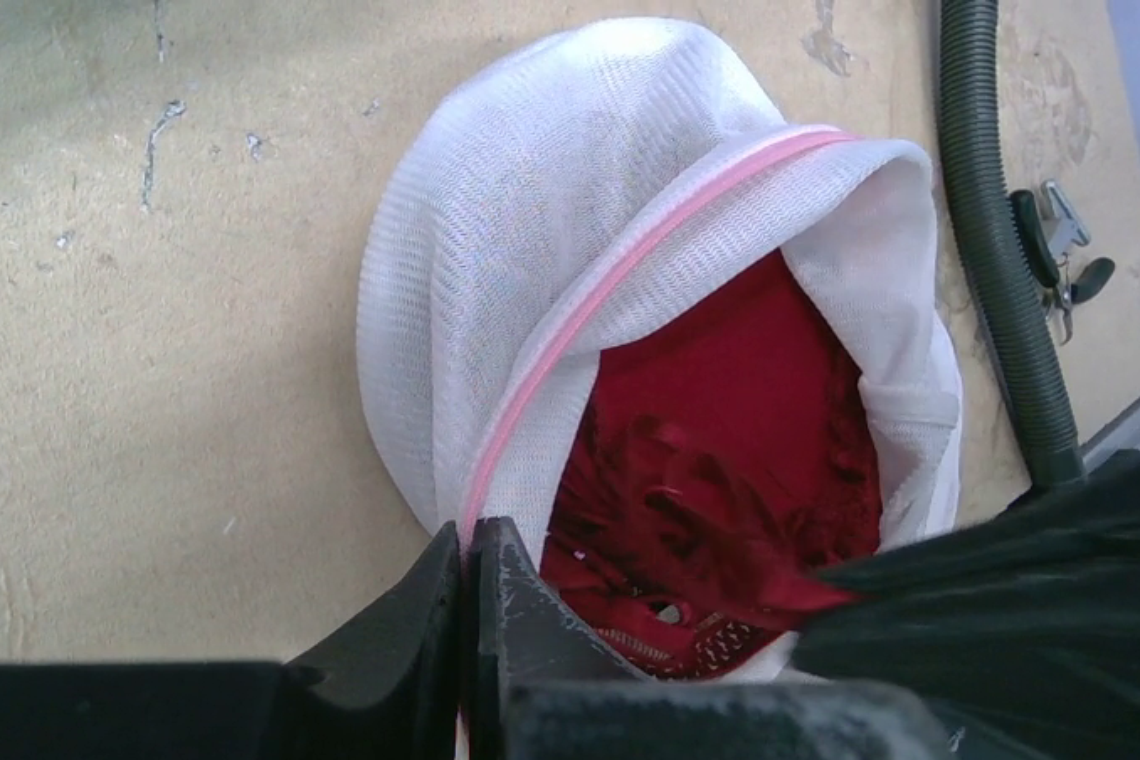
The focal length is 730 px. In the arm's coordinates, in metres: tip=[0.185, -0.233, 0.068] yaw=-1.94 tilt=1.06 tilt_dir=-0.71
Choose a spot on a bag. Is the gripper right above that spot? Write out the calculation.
Bag: at (609, 175)
Where the gripper would land: (376, 526)
Offset right in the picture ≈ 0.028 m
Offset up in the picture ≈ 0.080 m
Picture right, in the arm's axes = (cos(yaw), sin(yaw)) = (cos(-1.94), sin(-1.94)) = (-0.361, -0.933)
Picture up, in the arm's axes = (-sin(yaw), cos(yaw)) = (0.933, -0.361)
Move = offset right × picture right + offset up × picture up = 0.028 × (-0.361, -0.933) + 0.080 × (0.933, -0.361) = (0.065, -0.055) m
Goal = tip + move = (0.185, -0.233) + (0.065, -0.055) = (0.250, -0.288) m
Distance to move = √(0.065² + (-0.055)²) = 0.085 m
Lined up (within 0.02 m)? 0.085 ≥ 0.02, so no
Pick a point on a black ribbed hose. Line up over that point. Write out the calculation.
Black ribbed hose: at (991, 248)
Where the gripper would land: (376, 526)
Offset right in the picture ≈ 0.312 m
Offset up in the picture ≈ 0.136 m
Picture right, in the arm's axes = (cos(yaw), sin(yaw)) = (cos(-1.94), sin(-1.94)) = (-0.361, -0.933)
Picture up, in the arm's axes = (-sin(yaw), cos(yaw)) = (0.933, -0.361)
Move = offset right × picture right + offset up × picture up = 0.312 × (-0.361, -0.933) + 0.136 × (0.933, -0.361) = (0.014, -0.340) m
Goal = tip + move = (0.185, -0.233) + (0.014, -0.340) = (0.199, -0.573) m
Distance to move = √(0.014² + (-0.340)²) = 0.340 m
Lined up before the move (within 0.02 m)? 0.340 ≥ 0.02, so no
